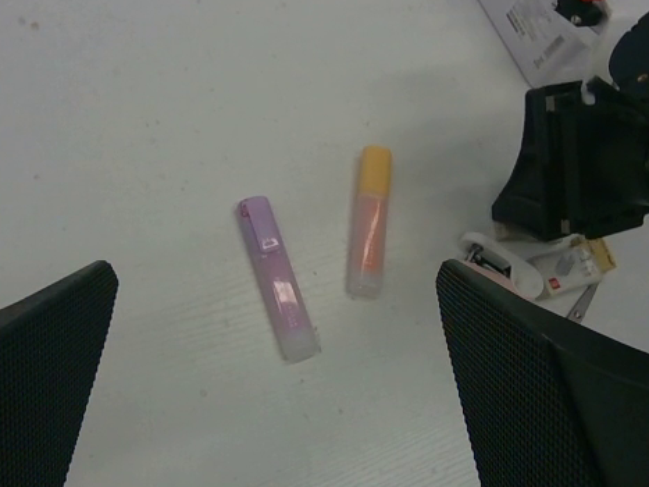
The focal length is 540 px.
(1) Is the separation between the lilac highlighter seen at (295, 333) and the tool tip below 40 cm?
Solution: yes
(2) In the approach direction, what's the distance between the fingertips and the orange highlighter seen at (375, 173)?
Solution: around 215 mm
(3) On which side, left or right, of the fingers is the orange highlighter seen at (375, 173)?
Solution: right
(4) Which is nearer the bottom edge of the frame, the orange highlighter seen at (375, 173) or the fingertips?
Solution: the fingertips
